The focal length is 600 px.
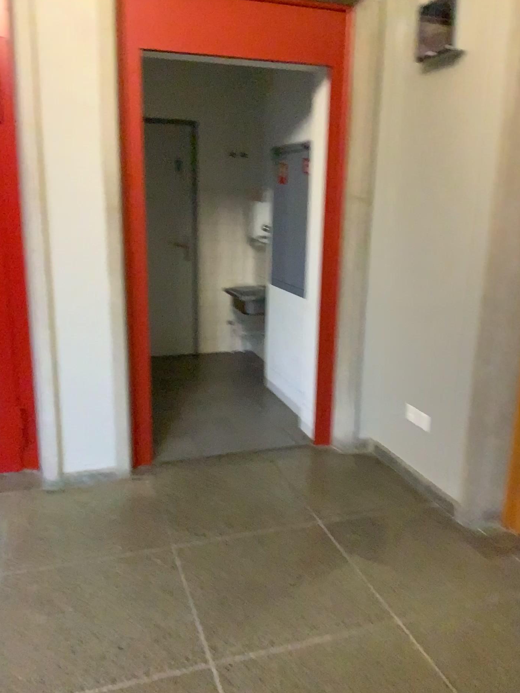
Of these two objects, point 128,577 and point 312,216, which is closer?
point 128,577

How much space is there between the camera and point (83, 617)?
82.4 inches

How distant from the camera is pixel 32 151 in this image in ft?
8.77

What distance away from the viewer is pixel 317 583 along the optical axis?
231cm

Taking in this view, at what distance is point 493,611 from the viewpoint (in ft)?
7.11

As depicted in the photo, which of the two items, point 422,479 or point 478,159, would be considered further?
point 422,479

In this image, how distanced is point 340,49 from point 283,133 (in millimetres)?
1079

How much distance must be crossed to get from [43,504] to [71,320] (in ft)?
2.87

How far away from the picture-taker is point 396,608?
7.13 ft

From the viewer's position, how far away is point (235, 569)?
7.81ft

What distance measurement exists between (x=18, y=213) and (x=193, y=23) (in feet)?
4.01

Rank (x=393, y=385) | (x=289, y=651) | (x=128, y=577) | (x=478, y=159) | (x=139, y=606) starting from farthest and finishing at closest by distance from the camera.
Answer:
(x=393, y=385)
(x=478, y=159)
(x=128, y=577)
(x=139, y=606)
(x=289, y=651)

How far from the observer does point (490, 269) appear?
2.48 m

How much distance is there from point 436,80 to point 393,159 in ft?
1.46

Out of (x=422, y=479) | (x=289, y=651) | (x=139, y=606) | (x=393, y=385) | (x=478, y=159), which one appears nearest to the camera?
(x=289, y=651)

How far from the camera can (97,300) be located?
2.90 meters

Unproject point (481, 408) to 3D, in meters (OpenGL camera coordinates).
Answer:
(0.96, -0.27, -2.59)

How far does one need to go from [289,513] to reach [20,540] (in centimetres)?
118

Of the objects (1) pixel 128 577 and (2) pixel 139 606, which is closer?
(2) pixel 139 606

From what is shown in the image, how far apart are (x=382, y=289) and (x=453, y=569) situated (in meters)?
1.52

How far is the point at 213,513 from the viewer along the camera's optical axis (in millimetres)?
2812

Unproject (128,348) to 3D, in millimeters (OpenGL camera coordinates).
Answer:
(-664, -12, -3044)

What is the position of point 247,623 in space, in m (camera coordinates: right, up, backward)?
(-0.04, -0.95, -2.08)
